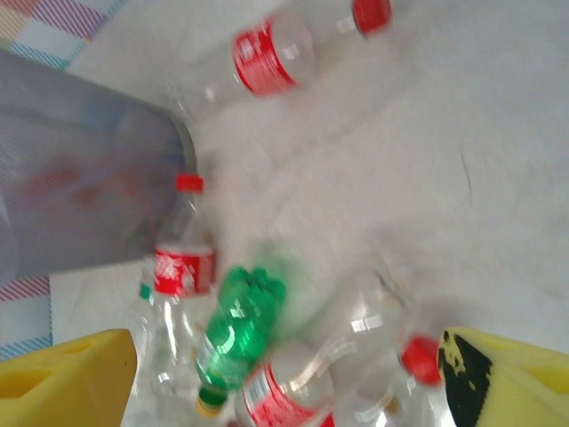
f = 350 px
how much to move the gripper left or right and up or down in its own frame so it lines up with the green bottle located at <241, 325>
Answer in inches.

1.4 inches to the left, 6.0 inches down.

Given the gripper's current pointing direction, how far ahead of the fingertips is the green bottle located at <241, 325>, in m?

About 0.166 meters.

